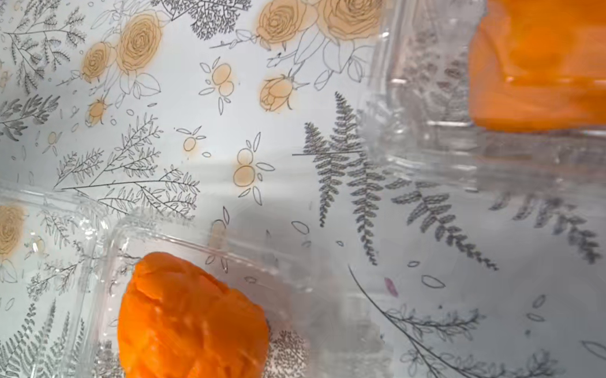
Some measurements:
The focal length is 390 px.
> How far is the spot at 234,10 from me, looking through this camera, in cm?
23.0cm
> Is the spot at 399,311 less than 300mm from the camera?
yes
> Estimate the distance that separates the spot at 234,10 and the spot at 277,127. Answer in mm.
78mm
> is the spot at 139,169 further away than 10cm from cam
yes
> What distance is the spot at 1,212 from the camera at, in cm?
27.0cm
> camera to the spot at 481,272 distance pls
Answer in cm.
16.6cm
